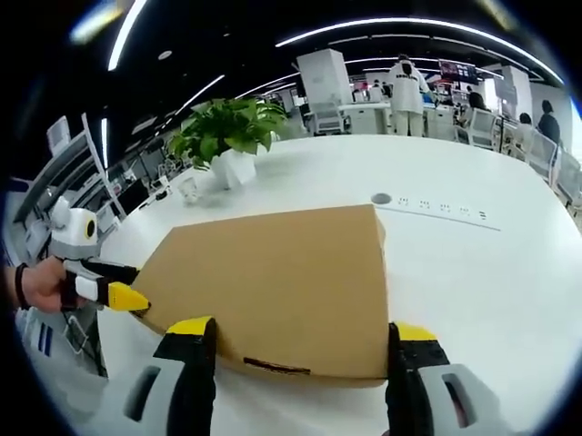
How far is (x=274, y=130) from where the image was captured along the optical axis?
493 millimetres

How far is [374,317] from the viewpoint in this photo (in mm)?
92

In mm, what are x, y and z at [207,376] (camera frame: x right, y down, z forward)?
(-42, 64, 61)

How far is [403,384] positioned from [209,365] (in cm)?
8.4

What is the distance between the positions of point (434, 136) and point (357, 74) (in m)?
4.403

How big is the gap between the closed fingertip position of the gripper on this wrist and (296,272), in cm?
3.2

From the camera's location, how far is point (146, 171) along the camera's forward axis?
4.337 metres

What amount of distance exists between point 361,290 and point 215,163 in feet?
1.862

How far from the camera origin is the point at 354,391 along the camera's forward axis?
0.126m

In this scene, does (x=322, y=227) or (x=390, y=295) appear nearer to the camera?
(x=322, y=227)

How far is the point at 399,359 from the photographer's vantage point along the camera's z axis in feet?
0.209

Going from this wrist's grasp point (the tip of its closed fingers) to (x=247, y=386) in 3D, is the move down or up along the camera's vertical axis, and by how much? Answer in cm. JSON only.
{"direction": "down", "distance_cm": 10.2}

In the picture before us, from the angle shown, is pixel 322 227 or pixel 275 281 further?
pixel 322 227

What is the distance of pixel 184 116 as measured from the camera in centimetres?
452.2

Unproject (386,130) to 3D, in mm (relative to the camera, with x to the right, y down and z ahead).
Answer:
(1475, -1790, 2704)

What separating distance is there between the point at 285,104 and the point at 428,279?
6393 millimetres

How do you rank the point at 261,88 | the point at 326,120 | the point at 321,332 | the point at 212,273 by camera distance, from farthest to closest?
the point at 261,88
the point at 326,120
the point at 212,273
the point at 321,332

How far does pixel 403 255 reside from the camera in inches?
9.14

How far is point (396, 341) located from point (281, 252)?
10.3cm

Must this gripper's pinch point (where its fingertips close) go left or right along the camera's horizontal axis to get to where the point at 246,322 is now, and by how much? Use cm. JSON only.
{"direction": "left", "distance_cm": 4.5}

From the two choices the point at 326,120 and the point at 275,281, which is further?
the point at 326,120

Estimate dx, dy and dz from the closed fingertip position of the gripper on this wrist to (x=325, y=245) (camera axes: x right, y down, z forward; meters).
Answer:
(0.007, -0.047, 0.015)

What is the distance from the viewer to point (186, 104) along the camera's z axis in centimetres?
406.9

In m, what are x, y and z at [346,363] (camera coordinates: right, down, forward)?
(0.022, 0.063, 0.076)

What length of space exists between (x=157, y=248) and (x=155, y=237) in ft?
1.243

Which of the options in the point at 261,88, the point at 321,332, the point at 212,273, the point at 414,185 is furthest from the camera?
the point at 261,88

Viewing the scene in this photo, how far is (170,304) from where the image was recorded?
0.131 meters
